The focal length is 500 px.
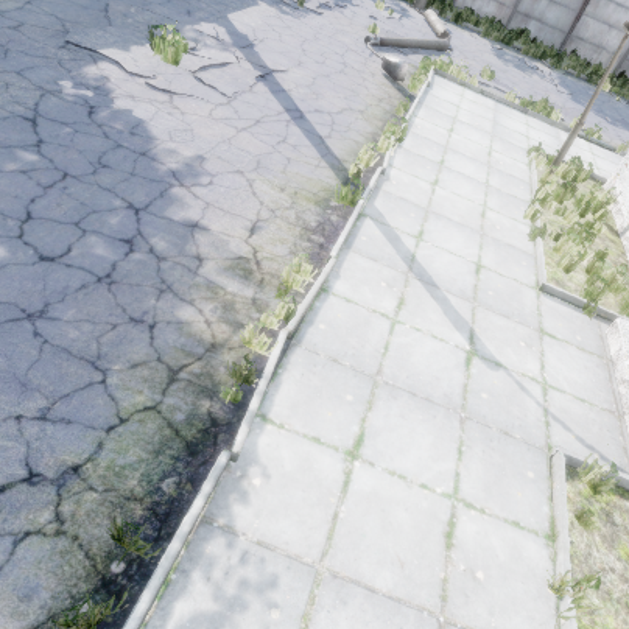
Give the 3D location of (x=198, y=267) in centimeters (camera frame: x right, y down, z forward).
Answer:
(-129, -55, 582)

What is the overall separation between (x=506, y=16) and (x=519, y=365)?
77.5 feet

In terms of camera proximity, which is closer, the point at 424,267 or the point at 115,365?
the point at 115,365

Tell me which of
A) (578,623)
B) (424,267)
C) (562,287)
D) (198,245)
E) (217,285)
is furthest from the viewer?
(562,287)

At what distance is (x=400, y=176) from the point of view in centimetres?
879

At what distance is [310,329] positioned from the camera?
18.3 ft

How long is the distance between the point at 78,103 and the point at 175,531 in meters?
6.48

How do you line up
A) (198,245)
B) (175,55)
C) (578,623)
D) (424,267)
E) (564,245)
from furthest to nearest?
(175,55) > (564,245) > (424,267) > (198,245) > (578,623)

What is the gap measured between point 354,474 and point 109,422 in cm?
209

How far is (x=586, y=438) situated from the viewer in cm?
547

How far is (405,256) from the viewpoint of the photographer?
7.07m

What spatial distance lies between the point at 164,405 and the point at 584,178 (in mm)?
10901

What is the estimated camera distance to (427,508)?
442cm

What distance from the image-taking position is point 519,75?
17081 mm

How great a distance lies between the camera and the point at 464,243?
775 cm

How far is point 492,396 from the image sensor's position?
5.57 meters

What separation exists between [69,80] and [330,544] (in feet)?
25.6

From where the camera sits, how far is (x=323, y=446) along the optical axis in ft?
15.1

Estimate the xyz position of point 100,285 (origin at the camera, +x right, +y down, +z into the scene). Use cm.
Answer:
(-212, -31, 527)

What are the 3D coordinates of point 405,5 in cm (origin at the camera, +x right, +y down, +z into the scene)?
(385, -1293, 1991)

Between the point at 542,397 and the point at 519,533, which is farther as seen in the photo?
the point at 542,397

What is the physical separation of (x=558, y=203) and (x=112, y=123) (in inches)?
330

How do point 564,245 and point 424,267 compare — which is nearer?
point 424,267
